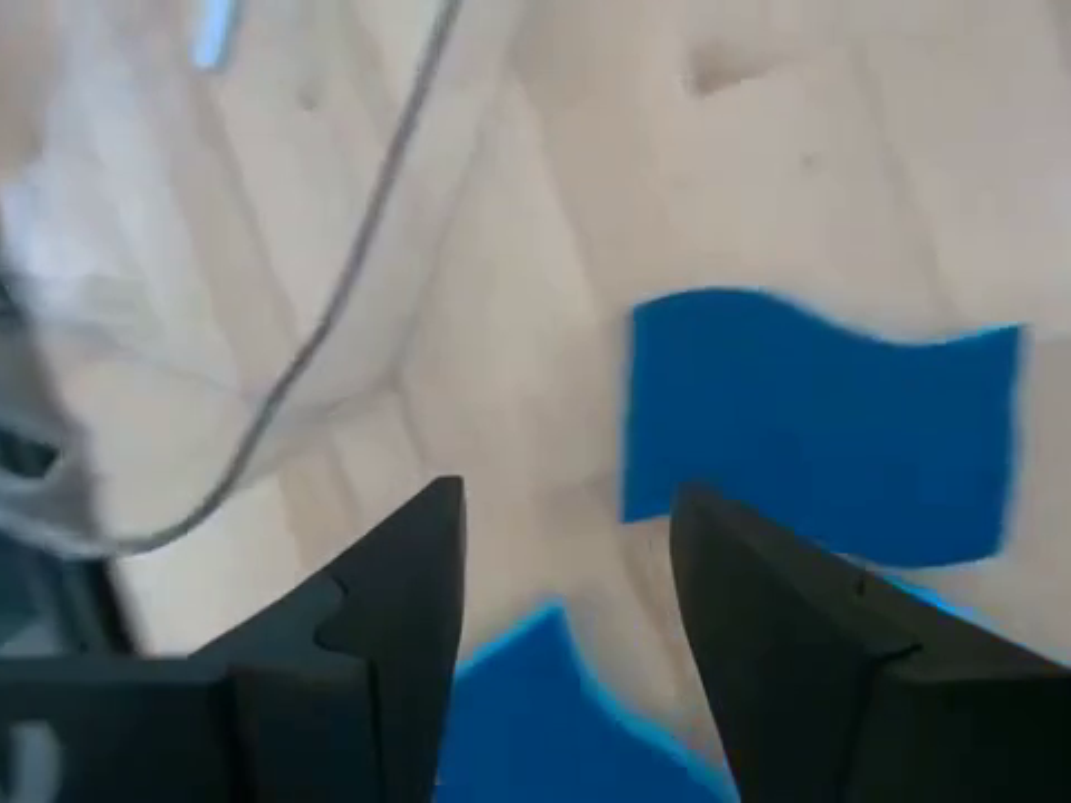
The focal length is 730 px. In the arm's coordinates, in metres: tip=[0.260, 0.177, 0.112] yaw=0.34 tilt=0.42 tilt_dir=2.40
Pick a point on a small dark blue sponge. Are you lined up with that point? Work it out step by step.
Small dark blue sponge: pixel (844, 427)
Going straight down, the gripper lands at: (615, 463)
Error right in the picture ≈ 0.067 m
Error up in the picture ≈ 0.011 m
Picture right, in the arm's axes = (cos(yaw), sin(yaw)) = (cos(0.34), sin(0.34)) = (0.943, 0.333)
Picture up, in the arm's axes = (-sin(yaw), cos(yaw)) = (-0.333, 0.943)
Move = error right · picture right + error up · picture up = 0.067 · (0.943, 0.333) + 0.011 · (-0.333, 0.943) = (0.060, 0.033) m
Goal = tip + move = (0.260, 0.177) + (0.060, 0.033) = (0.320, 0.210) m
Length of the move = √(0.060² + 0.033²) = 0.068 m
Lined up (within 0.02 m)? 0.068 ≥ 0.02, so no
